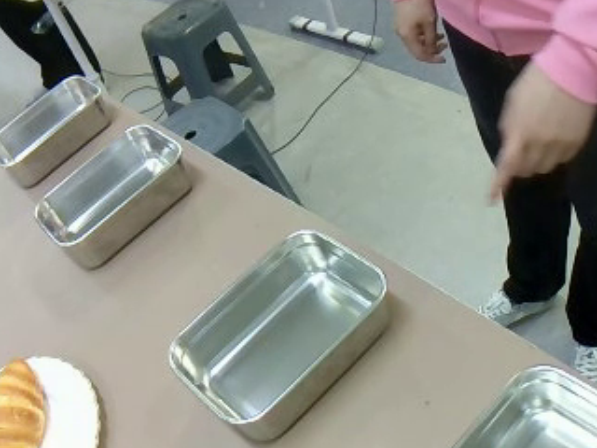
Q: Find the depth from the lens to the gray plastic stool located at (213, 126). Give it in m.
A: 1.670 m
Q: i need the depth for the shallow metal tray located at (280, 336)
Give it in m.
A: 0.628 m
